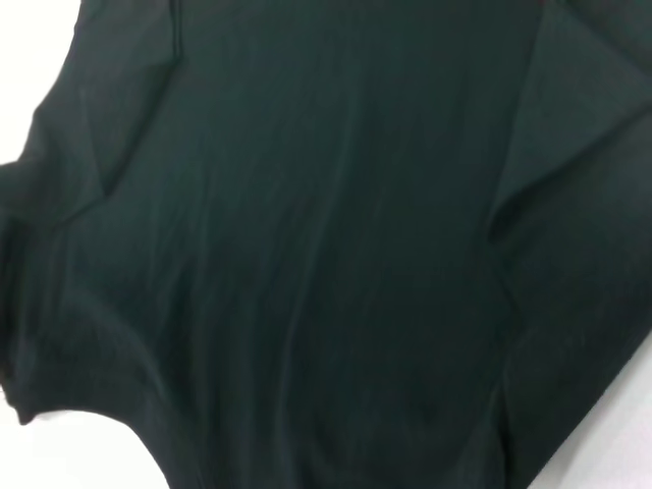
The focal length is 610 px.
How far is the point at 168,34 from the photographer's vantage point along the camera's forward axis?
1.399 feet

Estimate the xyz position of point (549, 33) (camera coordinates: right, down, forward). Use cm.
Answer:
(8.8, -8.7, 25.3)

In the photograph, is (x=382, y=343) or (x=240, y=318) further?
(x=240, y=318)

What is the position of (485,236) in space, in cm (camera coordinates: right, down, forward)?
(6.0, -0.4, 24.1)

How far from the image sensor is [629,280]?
209 mm

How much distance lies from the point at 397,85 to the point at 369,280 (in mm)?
96

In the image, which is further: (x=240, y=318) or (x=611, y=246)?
(x=240, y=318)

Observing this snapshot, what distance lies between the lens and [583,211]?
224mm

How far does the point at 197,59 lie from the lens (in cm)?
39.8

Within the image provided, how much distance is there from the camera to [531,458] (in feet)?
0.69

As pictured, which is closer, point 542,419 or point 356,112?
point 542,419

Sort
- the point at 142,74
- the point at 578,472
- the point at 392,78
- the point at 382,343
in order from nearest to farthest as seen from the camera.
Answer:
the point at 578,472
the point at 382,343
the point at 392,78
the point at 142,74

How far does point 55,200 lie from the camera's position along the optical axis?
1.447 feet

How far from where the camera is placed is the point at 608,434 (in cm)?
19.9

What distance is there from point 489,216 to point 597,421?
83mm

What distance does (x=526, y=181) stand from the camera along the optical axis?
23.7 cm

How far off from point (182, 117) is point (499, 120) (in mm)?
211

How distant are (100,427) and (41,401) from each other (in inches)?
2.41

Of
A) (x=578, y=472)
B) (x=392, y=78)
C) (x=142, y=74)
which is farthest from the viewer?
(x=142, y=74)

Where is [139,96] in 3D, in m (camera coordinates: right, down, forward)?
(-0.131, -0.102, 0.421)

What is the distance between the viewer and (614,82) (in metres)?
0.23

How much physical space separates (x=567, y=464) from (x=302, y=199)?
166 mm

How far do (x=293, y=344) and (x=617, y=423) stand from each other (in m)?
0.13
